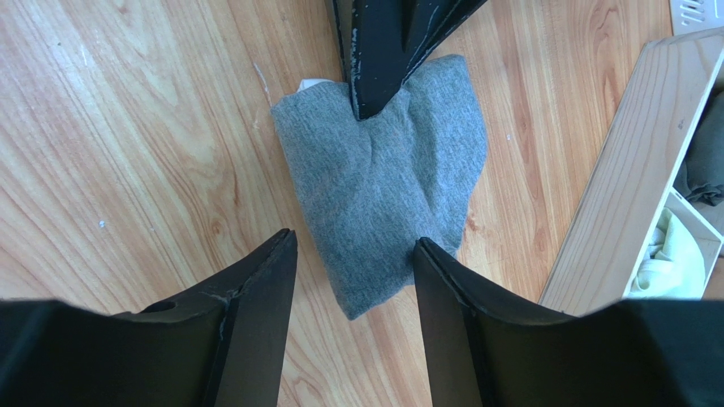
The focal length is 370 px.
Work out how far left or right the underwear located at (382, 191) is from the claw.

Right by 1.1 cm.

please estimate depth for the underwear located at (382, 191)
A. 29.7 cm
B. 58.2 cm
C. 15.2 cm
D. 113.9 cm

C

